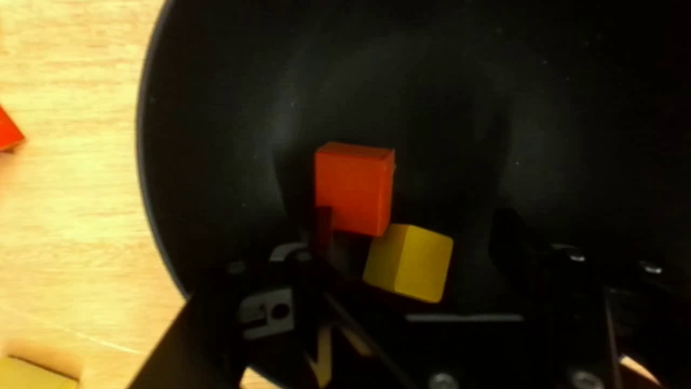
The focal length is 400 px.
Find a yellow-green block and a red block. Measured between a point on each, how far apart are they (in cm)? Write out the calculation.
Yellow-green block: at (408, 258), depth ≈ 15.0 cm
Red block: at (353, 168), depth ≈ 14.6 cm
Difference in the image plane ≈ 4.0 cm
Depth difference = 15.0 - 14.6 = 0.4 cm
Straight-line distance = √(difference in the image plane² + depth difference²) = √(4.0² + 0.4²) = 4.0 cm
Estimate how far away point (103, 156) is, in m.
0.166
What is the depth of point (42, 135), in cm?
16.2
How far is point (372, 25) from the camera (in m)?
0.155
